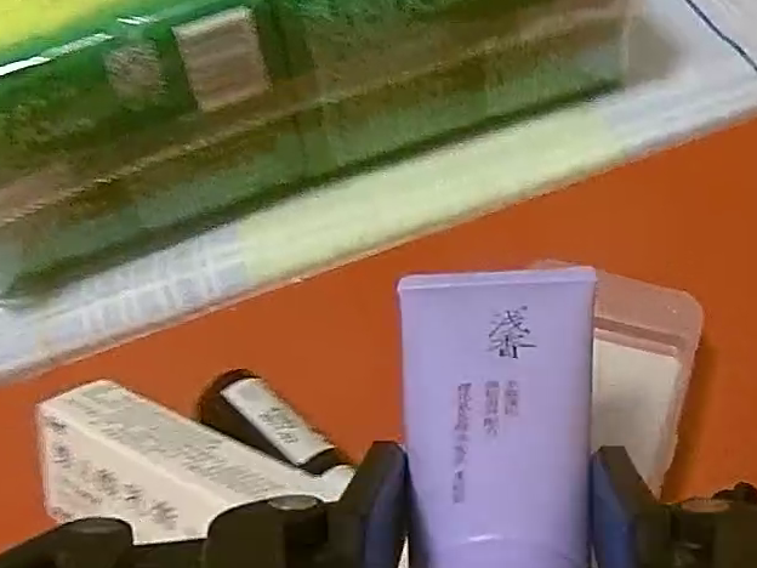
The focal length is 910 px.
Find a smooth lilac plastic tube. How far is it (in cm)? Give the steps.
Location: (497, 352)
Opposite edges: (414, 493), (587, 489)
Span in the image = sqrt((587 - 414)^2 + (493 - 489)^2) = 173 px
True span: about 2.8 cm
Distance = focal length * true span / span in the image = 910 * 2.8 / 173 = 14.7 cm
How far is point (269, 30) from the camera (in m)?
0.28
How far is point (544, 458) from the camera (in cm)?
14.2
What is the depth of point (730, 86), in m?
0.37
